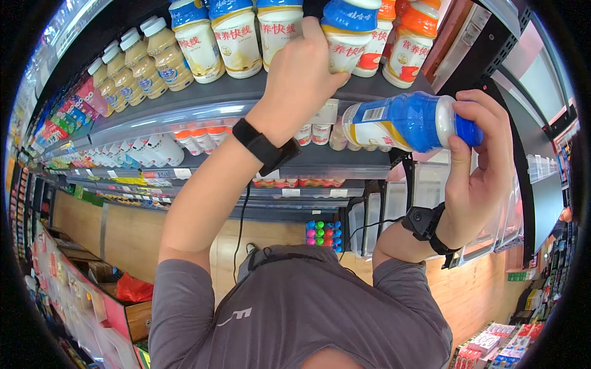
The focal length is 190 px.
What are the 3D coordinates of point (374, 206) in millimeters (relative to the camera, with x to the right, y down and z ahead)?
(398, 139, 888)

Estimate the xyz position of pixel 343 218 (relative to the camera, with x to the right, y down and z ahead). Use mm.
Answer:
(348, 286, 1327)

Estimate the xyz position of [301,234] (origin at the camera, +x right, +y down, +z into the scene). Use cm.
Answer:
(5.2, 46.1, 153.5)

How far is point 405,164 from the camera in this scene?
53.4 cm

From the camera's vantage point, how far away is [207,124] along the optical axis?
438 mm

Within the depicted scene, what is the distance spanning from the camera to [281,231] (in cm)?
160.2

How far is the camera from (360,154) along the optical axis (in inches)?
22.55

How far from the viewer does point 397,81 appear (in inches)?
10.94

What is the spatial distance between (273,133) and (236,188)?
0.270 feet

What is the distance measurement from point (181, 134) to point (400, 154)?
0.68 m

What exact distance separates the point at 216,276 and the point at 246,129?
72.66 inches

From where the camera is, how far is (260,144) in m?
0.19

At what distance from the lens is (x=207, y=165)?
8.29 inches

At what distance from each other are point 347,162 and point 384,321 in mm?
499

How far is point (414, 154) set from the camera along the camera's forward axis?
488 mm

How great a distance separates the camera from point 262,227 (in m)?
1.64

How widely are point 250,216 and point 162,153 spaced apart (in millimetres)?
1022
